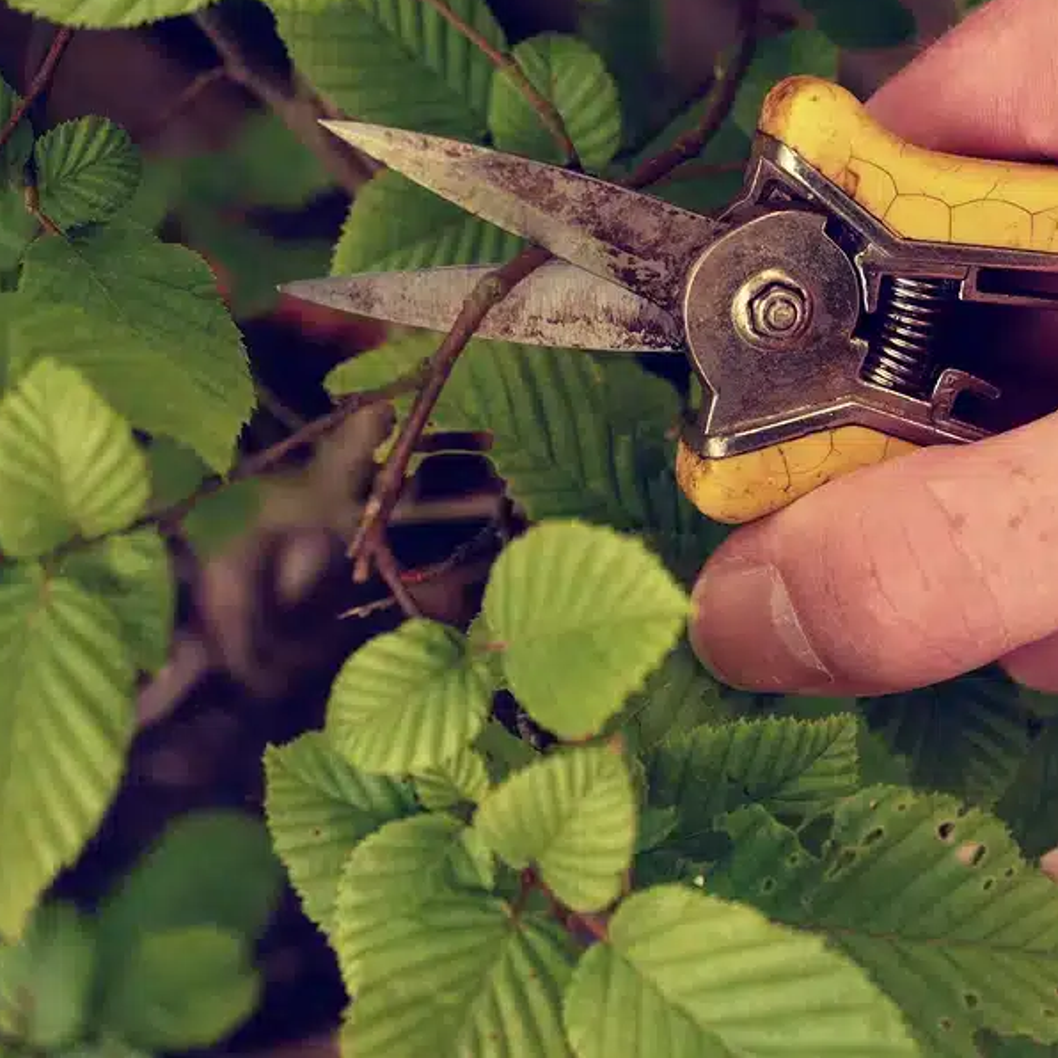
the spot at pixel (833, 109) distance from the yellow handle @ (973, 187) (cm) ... 2.2
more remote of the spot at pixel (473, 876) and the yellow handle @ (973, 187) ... yellow handle @ (973, 187)
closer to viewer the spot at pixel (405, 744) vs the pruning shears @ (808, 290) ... spot at pixel (405, 744)
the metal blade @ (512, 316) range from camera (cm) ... 19.7
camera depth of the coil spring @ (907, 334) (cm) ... 20.9
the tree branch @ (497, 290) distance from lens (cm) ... 18.2
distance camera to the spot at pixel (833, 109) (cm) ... 20.0
